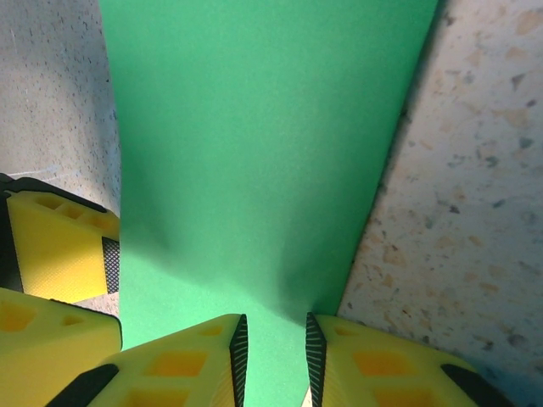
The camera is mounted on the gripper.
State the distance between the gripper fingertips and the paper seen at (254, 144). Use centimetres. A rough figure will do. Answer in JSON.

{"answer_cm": 5}

